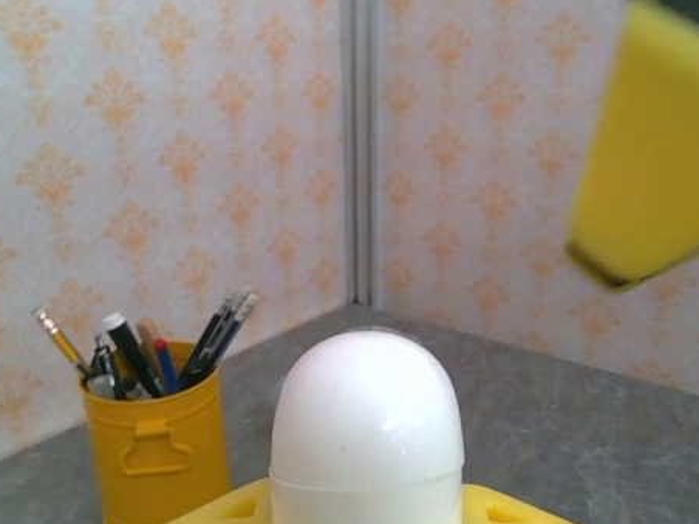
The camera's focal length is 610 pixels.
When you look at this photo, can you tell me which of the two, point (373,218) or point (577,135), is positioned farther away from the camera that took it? point (373,218)
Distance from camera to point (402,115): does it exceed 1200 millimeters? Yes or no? no
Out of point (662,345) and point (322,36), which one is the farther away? point (322,36)
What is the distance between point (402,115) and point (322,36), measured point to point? 142 millimeters
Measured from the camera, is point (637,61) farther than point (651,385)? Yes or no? no
